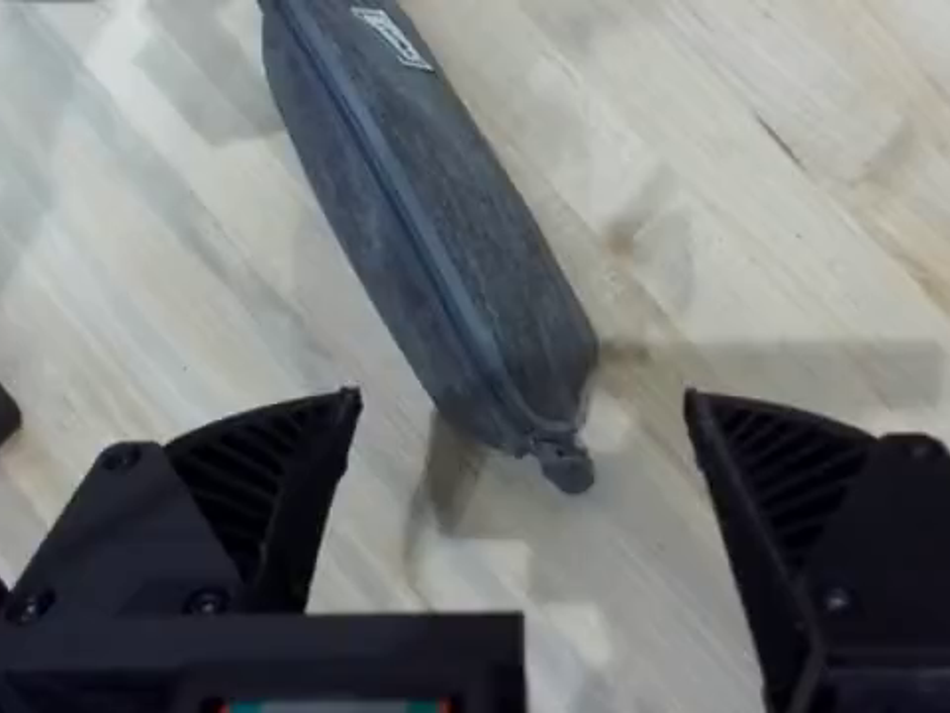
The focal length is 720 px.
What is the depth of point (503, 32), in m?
0.350
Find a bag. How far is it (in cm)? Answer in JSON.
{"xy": [430, 216], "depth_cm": 25.5}
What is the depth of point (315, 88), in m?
0.262
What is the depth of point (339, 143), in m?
0.265
